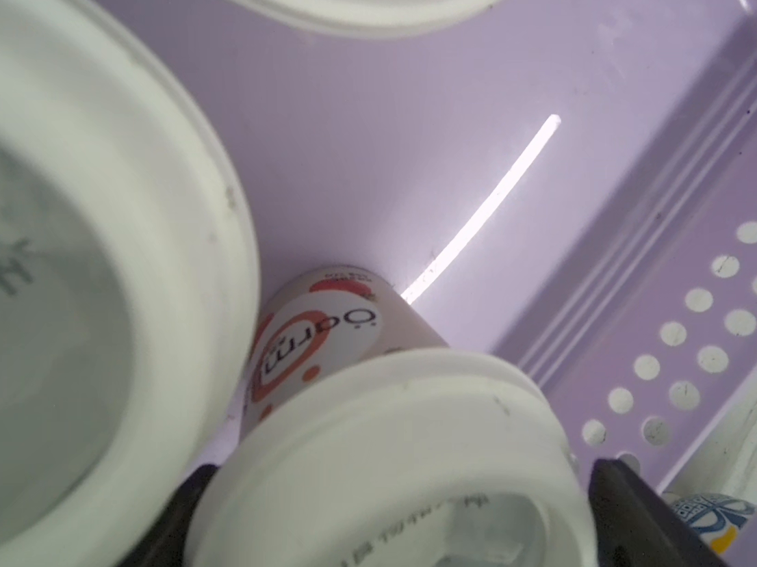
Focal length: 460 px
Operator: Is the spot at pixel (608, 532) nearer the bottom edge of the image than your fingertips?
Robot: Yes.
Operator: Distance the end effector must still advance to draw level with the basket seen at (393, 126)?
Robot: Close to 6.2 cm.
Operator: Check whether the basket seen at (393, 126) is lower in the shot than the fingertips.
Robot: No.
